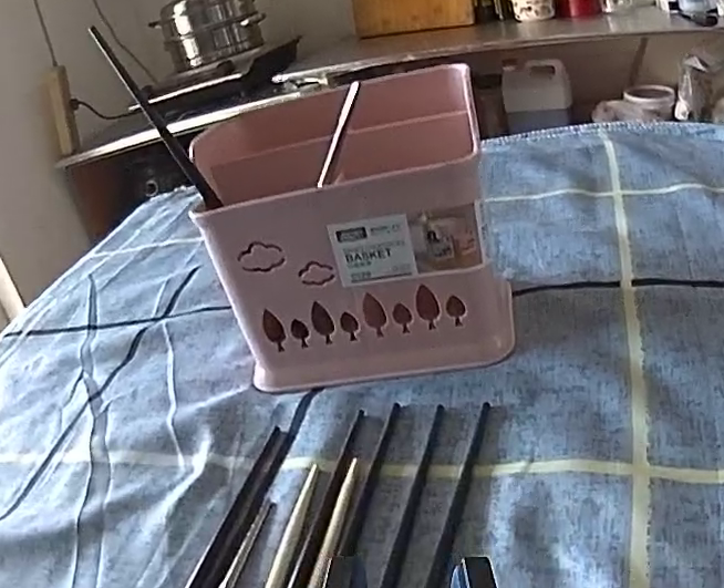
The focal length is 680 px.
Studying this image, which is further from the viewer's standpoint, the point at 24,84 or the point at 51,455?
the point at 24,84

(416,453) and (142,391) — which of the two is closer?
(416,453)

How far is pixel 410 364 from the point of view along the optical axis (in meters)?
0.359

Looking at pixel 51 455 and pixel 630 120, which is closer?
pixel 51 455

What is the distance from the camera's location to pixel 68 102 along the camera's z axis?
1599mm

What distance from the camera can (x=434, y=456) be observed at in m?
0.295

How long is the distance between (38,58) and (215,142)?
147.5cm

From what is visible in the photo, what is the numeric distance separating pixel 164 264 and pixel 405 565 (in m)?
0.441

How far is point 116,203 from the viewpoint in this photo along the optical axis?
178.9 cm

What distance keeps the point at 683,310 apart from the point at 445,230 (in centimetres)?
14.1

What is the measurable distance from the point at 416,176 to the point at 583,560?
18.1 cm

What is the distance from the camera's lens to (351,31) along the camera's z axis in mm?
1752

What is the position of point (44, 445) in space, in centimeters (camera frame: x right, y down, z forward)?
(-20.2, 8.9, 39.1)

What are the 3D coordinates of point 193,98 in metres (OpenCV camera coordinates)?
(-0.382, -0.454, 1.480)

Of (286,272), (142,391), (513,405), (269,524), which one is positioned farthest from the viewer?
(142,391)

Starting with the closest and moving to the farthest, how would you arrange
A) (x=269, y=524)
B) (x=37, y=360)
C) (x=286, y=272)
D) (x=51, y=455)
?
(x=269, y=524) → (x=286, y=272) → (x=51, y=455) → (x=37, y=360)

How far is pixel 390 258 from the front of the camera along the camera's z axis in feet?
1.096

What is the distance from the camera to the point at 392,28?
165.2 centimetres

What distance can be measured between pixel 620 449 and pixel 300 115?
25.8 centimetres

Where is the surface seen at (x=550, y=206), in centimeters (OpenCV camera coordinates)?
(14.2, -6.9, 50.3)

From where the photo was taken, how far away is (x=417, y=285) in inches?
13.37

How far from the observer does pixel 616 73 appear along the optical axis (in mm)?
1588

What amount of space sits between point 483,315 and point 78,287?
438 mm
